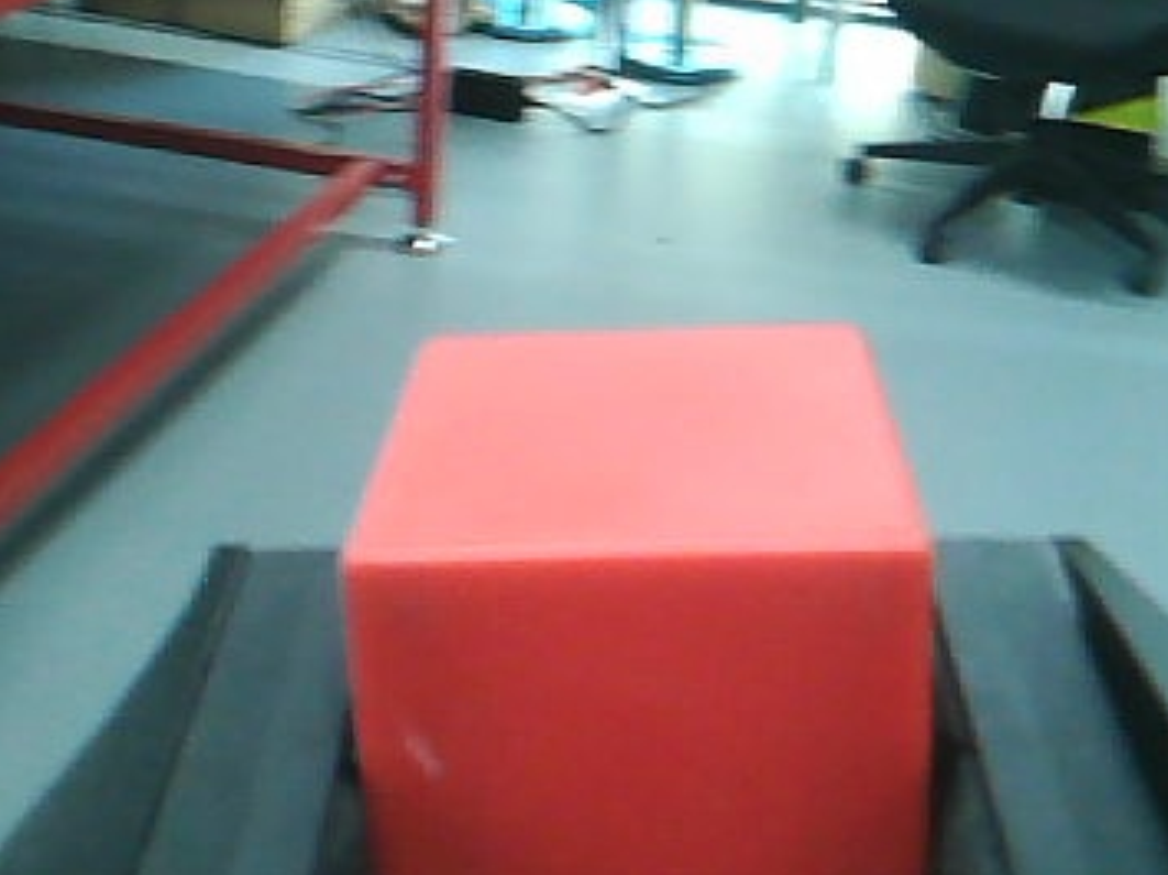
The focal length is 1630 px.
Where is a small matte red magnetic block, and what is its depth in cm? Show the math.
Pixel: (641, 549)
Opposite edges: (353, 683), (927, 671)
Size in pixels = sqrt((927 - 353)**2 + (683 - 671)**2) = 574 px
True size ~ 3.2 cm
Depth = focal length * true size / size in pixels = 1630 * 3.2 / 574 = 9.1 cm
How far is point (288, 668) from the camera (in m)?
0.100
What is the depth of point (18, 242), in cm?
262.6
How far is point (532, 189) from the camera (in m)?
3.087
